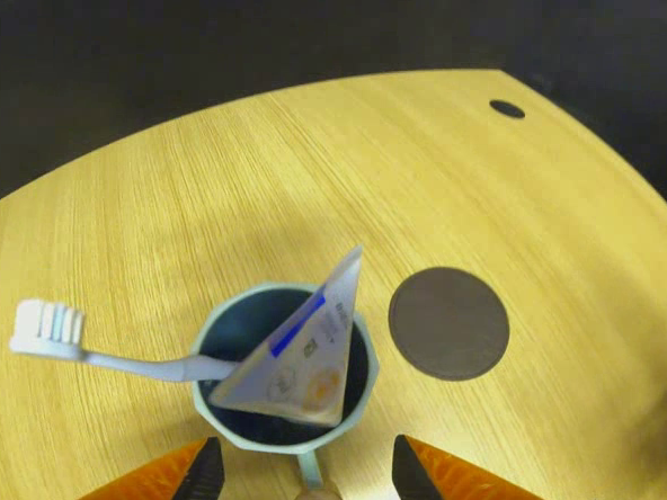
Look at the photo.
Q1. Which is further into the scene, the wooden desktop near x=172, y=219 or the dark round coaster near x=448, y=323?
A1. The wooden desktop is deeper.

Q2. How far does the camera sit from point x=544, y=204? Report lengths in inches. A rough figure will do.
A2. That's 15 inches.

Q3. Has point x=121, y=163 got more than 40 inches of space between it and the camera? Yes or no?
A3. no

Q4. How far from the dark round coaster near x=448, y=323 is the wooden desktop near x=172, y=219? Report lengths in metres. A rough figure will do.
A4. About 0.30 metres, straight-line.

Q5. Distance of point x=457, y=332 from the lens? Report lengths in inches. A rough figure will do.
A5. Point x=457, y=332 sits about 11 inches away.

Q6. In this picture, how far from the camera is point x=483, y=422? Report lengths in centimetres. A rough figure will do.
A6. Roughly 24 centimetres from the viewpoint.

